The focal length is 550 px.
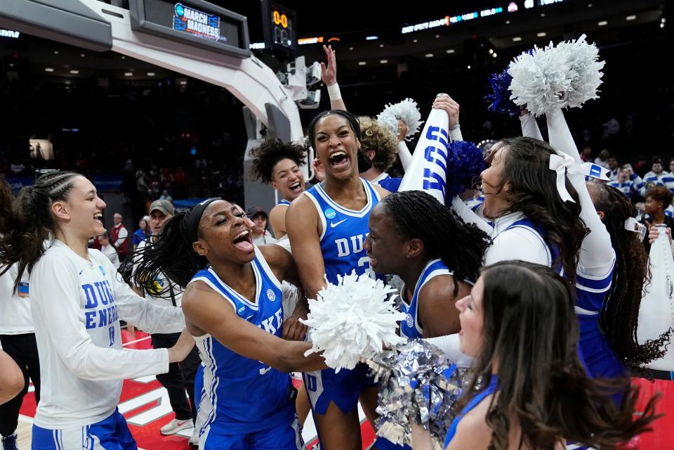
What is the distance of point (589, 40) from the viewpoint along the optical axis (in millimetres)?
19328

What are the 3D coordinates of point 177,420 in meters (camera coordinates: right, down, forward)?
(-1.17, 1.43, 4.00)

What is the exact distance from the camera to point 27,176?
15141 millimetres

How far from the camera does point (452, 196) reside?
2.61 m

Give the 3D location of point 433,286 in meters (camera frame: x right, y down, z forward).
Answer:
(0.30, 0.19, 1.72)

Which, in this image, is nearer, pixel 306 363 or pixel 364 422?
pixel 306 363

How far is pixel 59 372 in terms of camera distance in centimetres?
219

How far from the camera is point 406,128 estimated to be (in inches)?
141

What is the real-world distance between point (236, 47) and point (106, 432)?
5224mm

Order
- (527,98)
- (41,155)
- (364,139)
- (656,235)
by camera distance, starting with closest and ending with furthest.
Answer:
(527,98)
(364,139)
(656,235)
(41,155)

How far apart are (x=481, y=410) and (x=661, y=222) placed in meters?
5.20

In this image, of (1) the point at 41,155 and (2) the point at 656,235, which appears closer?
(2) the point at 656,235

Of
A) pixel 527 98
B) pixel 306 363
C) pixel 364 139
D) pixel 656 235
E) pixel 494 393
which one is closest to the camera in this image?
pixel 494 393

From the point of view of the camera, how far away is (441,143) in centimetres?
249

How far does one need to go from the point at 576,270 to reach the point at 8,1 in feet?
14.6

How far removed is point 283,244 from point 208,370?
79 cm

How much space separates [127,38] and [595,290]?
4.88 meters

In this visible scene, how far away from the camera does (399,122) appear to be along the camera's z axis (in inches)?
140

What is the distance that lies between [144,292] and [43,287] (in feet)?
3.01

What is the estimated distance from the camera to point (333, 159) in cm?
255

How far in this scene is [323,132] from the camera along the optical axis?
2588 mm

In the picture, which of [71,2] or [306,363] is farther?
[71,2]

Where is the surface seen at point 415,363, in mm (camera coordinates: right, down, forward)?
(215, 377, 1488)
